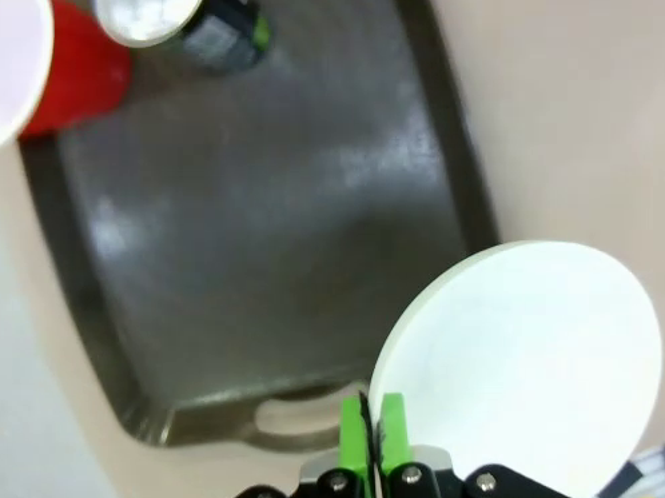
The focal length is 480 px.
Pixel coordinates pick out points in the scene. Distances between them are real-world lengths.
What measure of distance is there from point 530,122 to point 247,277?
20.9cm

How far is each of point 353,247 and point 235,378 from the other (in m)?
0.118

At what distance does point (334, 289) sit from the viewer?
11.92 inches

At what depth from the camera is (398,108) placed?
282 mm

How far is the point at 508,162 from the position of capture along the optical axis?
0.975 ft

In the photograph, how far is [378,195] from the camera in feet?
0.954

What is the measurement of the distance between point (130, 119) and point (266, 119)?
0.088 meters

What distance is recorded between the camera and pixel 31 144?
283 millimetres

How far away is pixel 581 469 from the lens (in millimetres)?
166

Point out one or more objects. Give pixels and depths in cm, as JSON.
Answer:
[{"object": "dark can", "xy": [179, 2], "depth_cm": 17.9}, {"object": "red cup", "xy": [11, 58], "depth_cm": 17.2}]

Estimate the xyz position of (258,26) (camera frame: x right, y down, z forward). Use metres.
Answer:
(-0.043, -0.127, 0.254)

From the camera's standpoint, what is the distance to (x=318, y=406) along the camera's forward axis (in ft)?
1.039

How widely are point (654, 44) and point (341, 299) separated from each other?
0.299 meters

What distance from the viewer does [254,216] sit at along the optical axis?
289 millimetres

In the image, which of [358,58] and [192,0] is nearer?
[192,0]

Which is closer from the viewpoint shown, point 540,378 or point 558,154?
point 540,378

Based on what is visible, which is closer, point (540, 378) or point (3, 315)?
point (540, 378)

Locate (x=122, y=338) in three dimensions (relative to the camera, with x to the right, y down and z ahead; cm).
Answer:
(-14.5, 6.2, 30.9)
